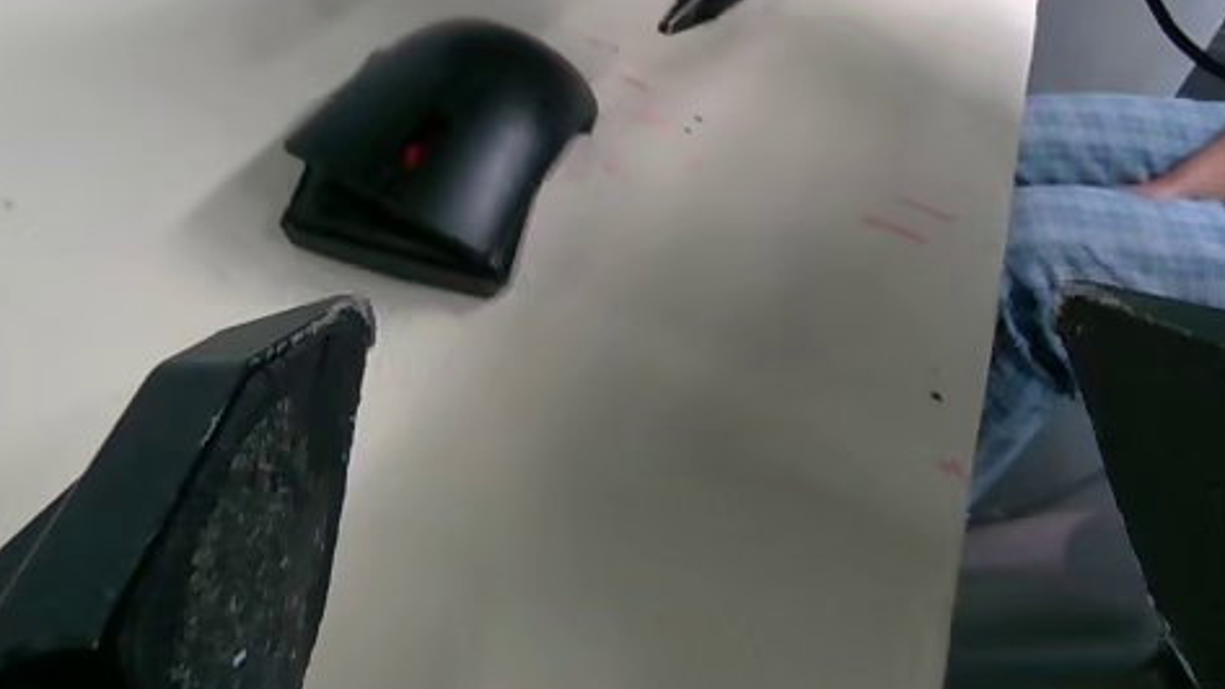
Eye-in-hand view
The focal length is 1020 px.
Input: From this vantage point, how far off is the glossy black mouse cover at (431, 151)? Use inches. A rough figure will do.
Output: 10
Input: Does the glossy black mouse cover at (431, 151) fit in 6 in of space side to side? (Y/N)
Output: Y.
